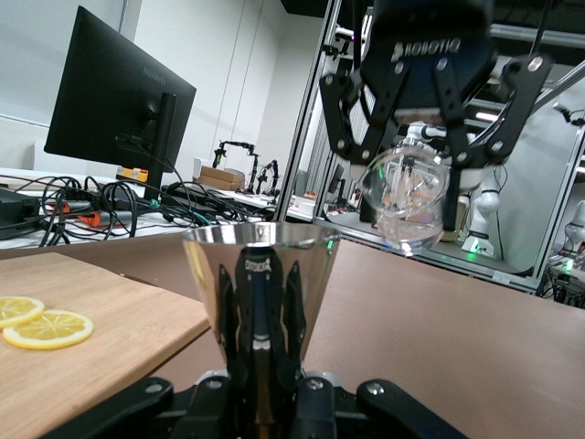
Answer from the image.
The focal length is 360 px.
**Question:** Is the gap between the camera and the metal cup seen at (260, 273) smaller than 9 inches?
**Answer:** Yep

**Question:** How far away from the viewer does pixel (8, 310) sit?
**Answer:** Approximately 11.2 inches

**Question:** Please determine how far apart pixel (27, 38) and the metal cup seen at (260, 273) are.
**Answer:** Approximately 111.2 inches

